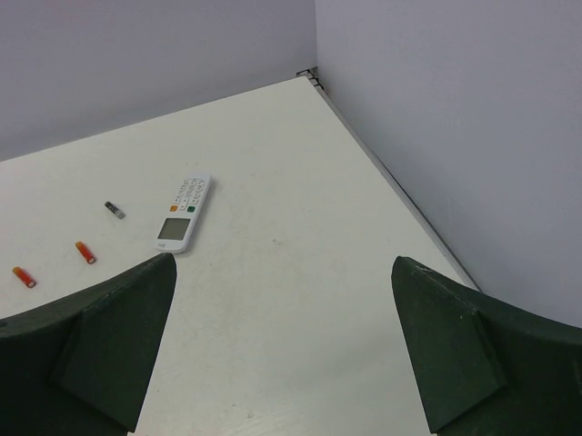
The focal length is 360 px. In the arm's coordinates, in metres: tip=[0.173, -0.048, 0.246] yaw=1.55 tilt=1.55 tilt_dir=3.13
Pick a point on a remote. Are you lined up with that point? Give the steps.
Remote: pixel (185, 209)
Spot straight below the gripper: (316, 401)
Offset right in the picture ~ -0.171 m
Offset up in the picture ~ 0.242 m
Picture right, in the arm's axes = (cos(yaw), sin(yaw)) = (cos(1.55), sin(1.55)) = (0.021, 1.000)
Picture up, in the arm's axes = (-sin(yaw), cos(yaw)) = (-1.000, 0.021)
Move = offset right * picture right + offset up * picture up = -0.171 * (0.021, 1.000) + 0.242 * (-1.000, 0.021) = (-0.246, -0.166) m
Goal = tip + move = (0.173, -0.048) + (-0.246, -0.166) = (-0.073, -0.214) m
Distance to move = sqrt((-0.246)**2 + (-0.166)**2) = 0.297 m
Lined up (within 0.02 m)? 0.297 >= 0.02, so no
